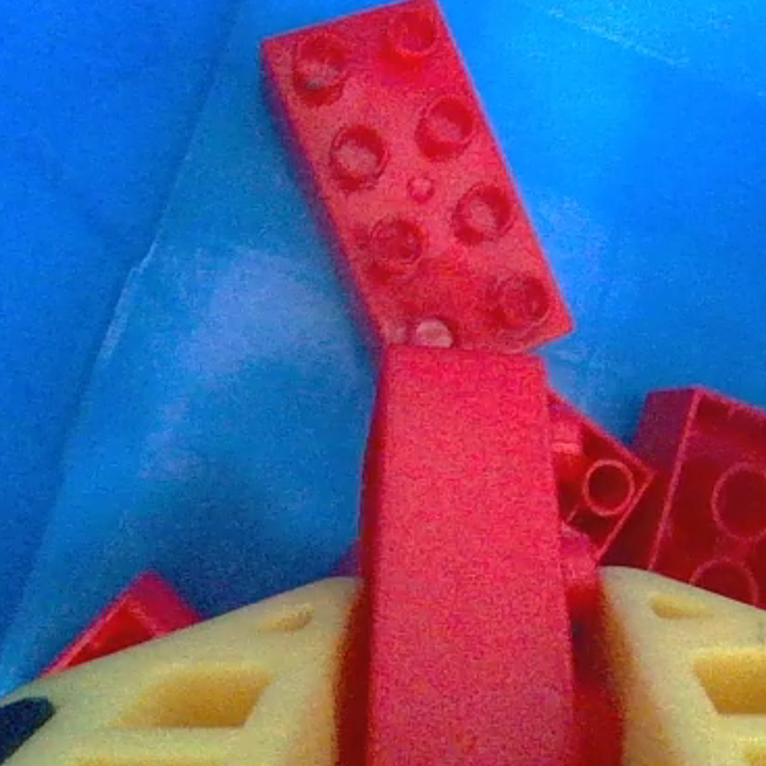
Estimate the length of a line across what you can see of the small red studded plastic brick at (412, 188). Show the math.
Actual size ≈ 3.2 cm
Endpoints: (328, 224), (498, 152)
Size in pixels = √((498 - 328)² + (224 - 152)²) = 185 px
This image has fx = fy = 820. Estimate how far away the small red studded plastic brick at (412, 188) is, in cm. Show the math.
Distance = focal length × actual size / size in pixels = 820 × 3.2 / 185 = 14.2 cm
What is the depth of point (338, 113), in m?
0.137
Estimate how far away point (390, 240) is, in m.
0.136
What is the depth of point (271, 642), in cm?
7.4
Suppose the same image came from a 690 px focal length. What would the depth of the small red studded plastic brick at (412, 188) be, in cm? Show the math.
Distance = focal length × actual size / size in pixels = 690 × 3.2 / 185 = 11.9 cm
